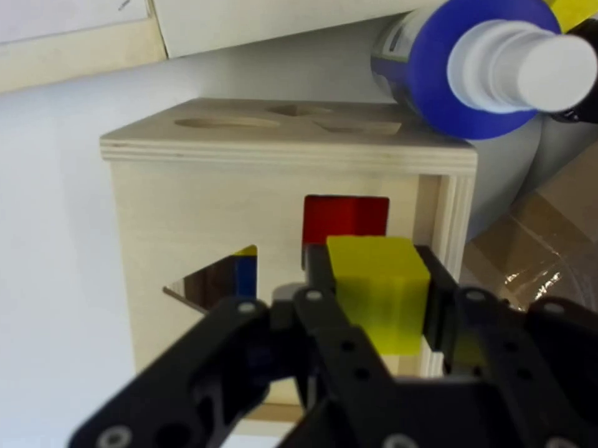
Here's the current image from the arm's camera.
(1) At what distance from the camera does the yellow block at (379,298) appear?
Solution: 140 mm
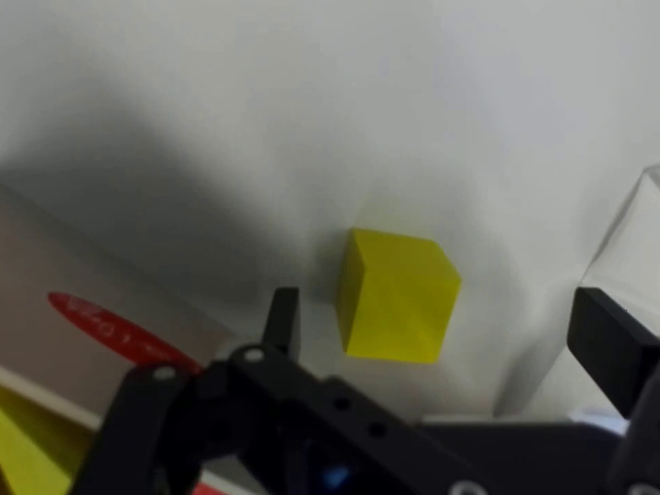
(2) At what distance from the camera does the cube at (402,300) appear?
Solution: 129 mm
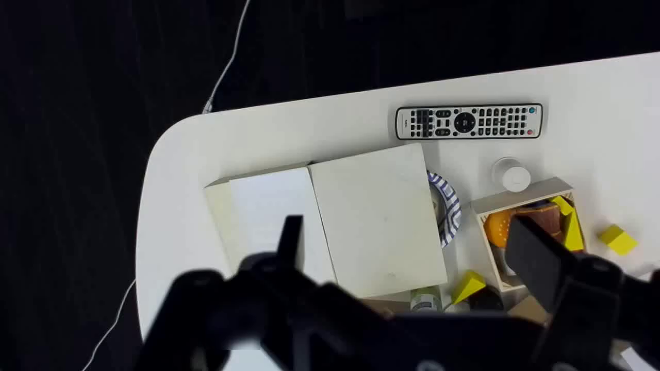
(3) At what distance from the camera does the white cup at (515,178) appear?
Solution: 531 mm
